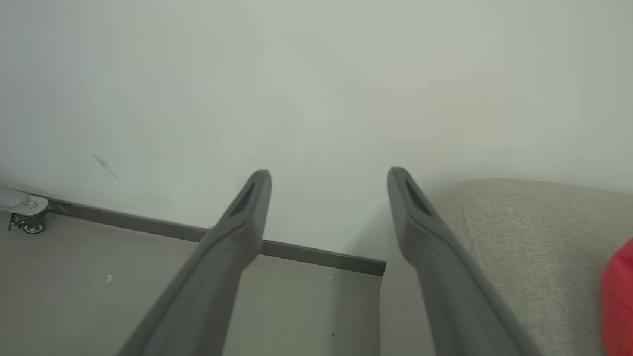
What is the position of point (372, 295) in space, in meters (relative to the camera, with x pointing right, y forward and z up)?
(0.110, 0.574, -0.225)

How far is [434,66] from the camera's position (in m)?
0.314

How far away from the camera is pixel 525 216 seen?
0.876 feet

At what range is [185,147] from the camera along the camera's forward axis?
454 millimetres

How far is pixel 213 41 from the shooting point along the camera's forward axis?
0.336 metres

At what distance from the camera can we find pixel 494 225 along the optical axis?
0.873 feet

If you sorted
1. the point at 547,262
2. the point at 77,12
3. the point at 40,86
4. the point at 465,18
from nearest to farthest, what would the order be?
the point at 547,262, the point at 465,18, the point at 77,12, the point at 40,86

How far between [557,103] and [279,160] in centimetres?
34.8

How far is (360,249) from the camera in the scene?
0.553 metres

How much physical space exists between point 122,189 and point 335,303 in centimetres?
45.3

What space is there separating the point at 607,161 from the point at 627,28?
0.536ft

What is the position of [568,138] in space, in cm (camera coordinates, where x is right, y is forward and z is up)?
(29.9, 33.9, 4.6)

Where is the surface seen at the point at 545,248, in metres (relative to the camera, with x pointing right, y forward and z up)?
(0.186, 0.236, -0.057)

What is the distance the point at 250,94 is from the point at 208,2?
11.1cm

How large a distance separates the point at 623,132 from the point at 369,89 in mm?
294

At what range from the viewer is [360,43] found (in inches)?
12.25

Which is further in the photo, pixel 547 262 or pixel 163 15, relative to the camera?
pixel 163 15

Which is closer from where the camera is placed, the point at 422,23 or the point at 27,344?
the point at 422,23

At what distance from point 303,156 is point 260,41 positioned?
6.52 inches

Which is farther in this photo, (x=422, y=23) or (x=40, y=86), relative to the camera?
(x=40, y=86)

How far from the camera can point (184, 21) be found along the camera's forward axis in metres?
0.327

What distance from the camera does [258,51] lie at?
1.101 feet

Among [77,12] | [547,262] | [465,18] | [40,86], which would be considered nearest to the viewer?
[547,262]
